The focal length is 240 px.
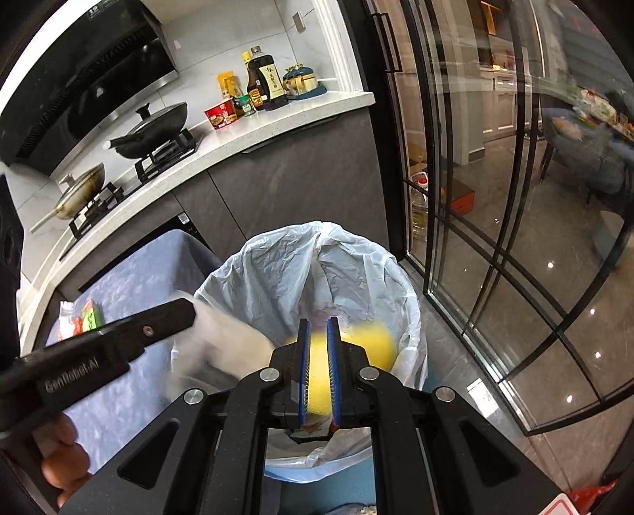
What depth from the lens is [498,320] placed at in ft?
1.980

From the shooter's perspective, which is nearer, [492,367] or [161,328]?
[161,328]

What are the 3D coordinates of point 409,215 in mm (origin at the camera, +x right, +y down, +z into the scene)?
(386, -214, 977)

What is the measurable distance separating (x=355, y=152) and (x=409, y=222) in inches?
17.10

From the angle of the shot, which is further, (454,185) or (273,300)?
(454,185)

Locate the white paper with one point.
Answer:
(222,341)

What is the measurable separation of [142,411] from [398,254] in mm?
1121

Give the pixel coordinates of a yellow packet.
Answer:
[319, 369]

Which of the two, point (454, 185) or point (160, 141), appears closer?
point (454, 185)

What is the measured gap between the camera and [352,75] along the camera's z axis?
0.592 metres

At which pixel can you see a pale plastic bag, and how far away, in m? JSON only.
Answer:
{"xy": [357, 254], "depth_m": 0.251}

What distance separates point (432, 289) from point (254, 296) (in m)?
0.845

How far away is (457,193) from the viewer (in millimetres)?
580

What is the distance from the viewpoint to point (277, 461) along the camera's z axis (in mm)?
126

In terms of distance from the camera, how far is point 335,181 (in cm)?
75.8

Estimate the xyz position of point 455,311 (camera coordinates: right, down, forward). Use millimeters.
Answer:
(540, 178, 856)

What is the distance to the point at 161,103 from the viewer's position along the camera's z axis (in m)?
0.771

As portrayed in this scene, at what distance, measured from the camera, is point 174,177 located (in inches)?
21.64

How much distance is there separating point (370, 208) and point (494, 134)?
1.815 ft

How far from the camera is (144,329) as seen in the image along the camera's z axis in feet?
0.312
